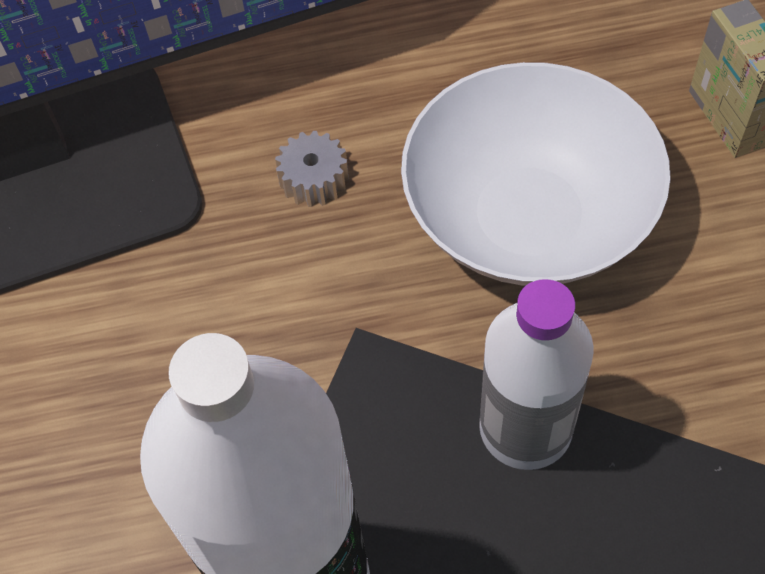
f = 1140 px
(1) Which is closer: the bottle at [251, 466], the spot at [343, 168]?
Solution: the bottle at [251, 466]
(2) In this image, which is closer: the gear at [312, 168] or the spot at [503, 447]?
Solution: the spot at [503, 447]
(3) Looking at this photo, what's the depth of the bowl at [535, 173]?
Solution: 0.837 metres
(4) From the camera's point of view, is the spot at [514, 67] or the spot at [566, 387] farther away?
Solution: the spot at [514, 67]
(5) I'd like the distance from the camera to the spot at [141, 113].
Solution: 0.874 metres
